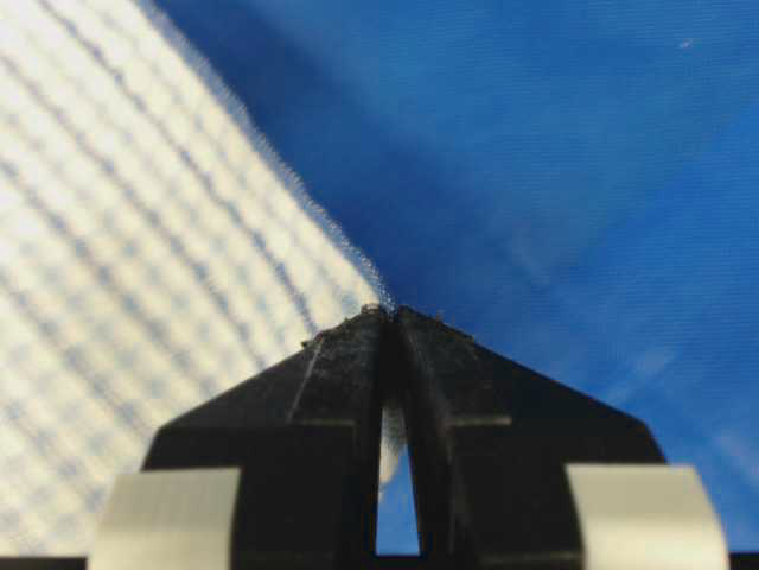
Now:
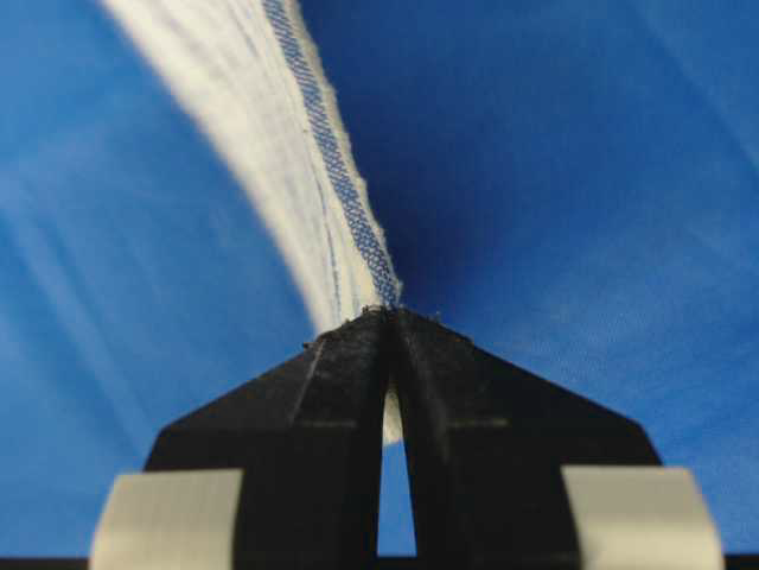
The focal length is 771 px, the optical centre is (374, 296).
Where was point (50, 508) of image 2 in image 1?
out of view
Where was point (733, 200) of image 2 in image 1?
[509, 312]
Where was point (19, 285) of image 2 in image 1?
out of view
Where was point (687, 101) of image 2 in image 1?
[431, 204]
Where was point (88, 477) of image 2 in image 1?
out of view
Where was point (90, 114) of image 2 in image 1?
out of view
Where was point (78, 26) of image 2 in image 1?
out of view
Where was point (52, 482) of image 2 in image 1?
out of view
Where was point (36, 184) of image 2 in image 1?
out of view
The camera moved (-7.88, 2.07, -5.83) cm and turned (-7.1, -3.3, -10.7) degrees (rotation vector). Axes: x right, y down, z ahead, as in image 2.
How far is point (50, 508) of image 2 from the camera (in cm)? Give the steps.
Match in image 1: out of view, so can't triangulate
Estimated depth: about 31.9 cm
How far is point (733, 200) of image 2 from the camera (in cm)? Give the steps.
Match in image 1: (509, 312)
Lens distortion: small
With the camera's turn undone = (509, 312) rotated by (7.1, 3.3, 10.7) degrees = (559, 246)
Disparity in x = 559 - 733 = -174 px
Pixels from centre = 559 - 374 = 185 px
Depth = (focal length * move right - pixels from centre * move ahead) / disparity = (771 * (-7.88) - 185 * (-5.83)) / (-174) = (-6075.48 - (-1078.55)) / (-174) = -4996.93 / (-174) = 28.7 cm
